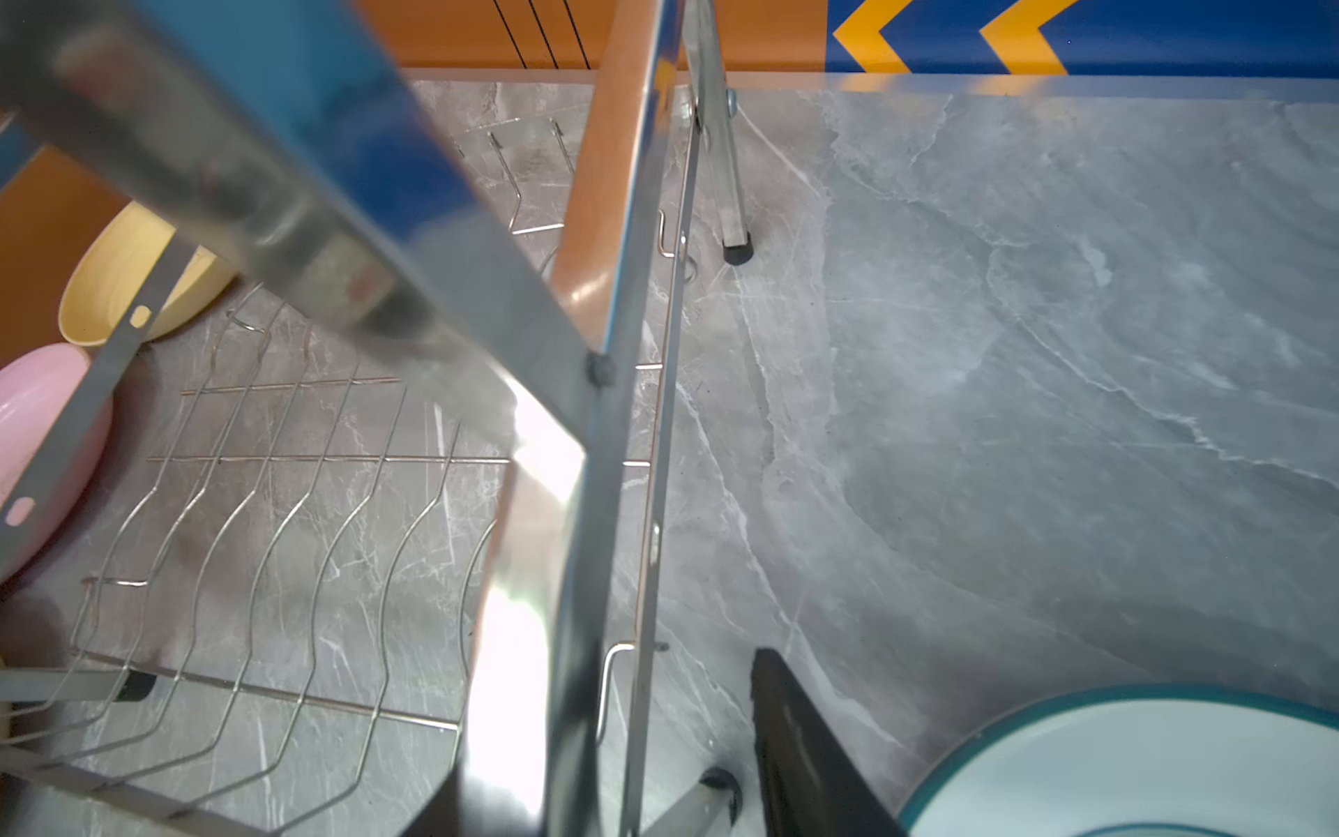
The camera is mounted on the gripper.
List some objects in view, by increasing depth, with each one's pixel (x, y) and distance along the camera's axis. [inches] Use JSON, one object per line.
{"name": "metal dish rack", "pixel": [274, 630], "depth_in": 9.5}
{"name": "yellow bowl", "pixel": [100, 289], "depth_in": 16.5}

